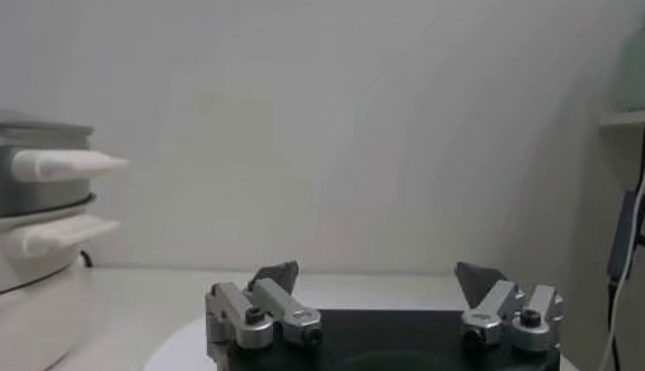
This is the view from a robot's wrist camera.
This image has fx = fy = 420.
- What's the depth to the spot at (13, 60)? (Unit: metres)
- 0.683 metres.
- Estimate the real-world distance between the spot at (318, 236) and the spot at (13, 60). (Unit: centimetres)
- 55.2 centimetres.
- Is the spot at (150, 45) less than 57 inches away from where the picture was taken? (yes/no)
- Yes.
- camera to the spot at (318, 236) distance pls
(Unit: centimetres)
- 69.7 centimetres.
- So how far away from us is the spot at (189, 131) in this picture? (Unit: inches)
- 27.1 inches.
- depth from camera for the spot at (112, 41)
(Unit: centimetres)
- 67.7 centimetres.
